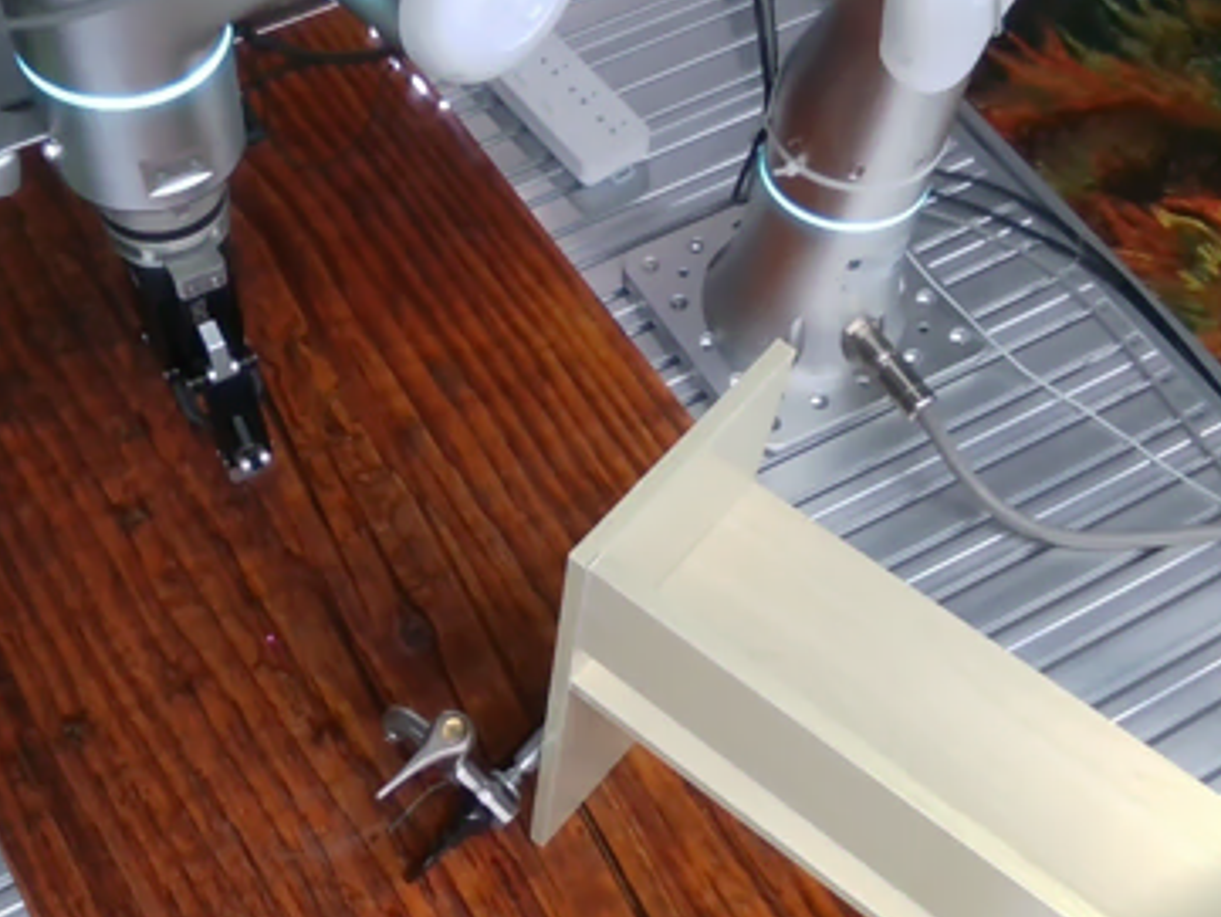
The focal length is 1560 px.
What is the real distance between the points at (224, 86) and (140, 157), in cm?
5.4
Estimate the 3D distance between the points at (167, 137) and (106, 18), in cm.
7.6
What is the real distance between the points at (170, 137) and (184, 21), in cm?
6.2
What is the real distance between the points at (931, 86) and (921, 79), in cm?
1.3
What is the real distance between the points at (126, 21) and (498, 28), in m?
0.16
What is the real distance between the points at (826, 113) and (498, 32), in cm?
43.8
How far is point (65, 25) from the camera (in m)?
0.67
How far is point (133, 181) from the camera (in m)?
0.75
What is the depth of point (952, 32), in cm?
95.3
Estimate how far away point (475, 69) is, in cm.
67.6
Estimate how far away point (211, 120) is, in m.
0.74
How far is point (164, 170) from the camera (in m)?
0.75
